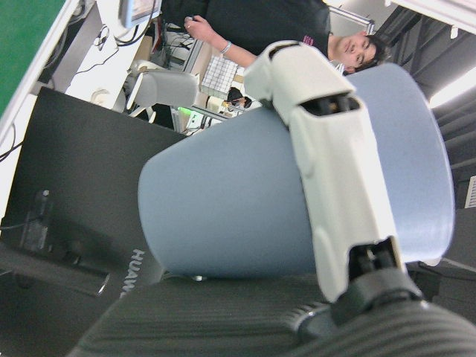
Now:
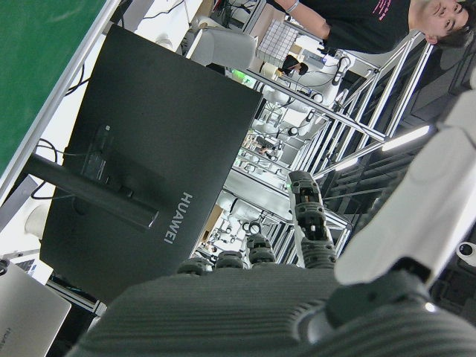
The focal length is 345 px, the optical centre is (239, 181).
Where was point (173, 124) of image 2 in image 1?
[115, 181]
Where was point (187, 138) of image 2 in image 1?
[131, 194]
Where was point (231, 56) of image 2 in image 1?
[175, 95]
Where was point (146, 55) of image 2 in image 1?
[79, 115]
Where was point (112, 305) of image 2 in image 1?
on the gripper
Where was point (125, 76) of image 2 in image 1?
[59, 139]
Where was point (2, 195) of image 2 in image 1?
out of view
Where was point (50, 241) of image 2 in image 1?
out of view
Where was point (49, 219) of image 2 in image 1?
out of view
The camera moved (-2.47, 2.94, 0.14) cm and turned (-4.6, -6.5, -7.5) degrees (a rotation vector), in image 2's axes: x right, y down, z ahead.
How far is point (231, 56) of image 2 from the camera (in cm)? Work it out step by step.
Same point in image 1: (175, 95)
Lens distortion: small
Corrected for the turn = (175, 95) rotated by (4.6, 6.5, 7.5) degrees = (227, 61)
Parallax in y = 61 − 56 = 5 px, too small to triangulate
Depth by eye ≈ 207.2 cm
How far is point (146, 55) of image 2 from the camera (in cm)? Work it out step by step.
Same point in image 1: (79, 115)
Lens distortion: small
Corrected for the turn = (79, 115) rotated by (4.6, 6.5, 7.5) degrees = (133, 72)
Parallax in y = 72 − 55 = 17 px
Pixels from centre = 72 − 181 = -109 px
Depth = (focal length × move down − pixels from centre × move ahead) / parallax = (345 × 2.94 − (-109) × 0.14) / 17 = (1014.3 − (-15.26)) / 17 = 1029.56 / 17 = 60.6 cm
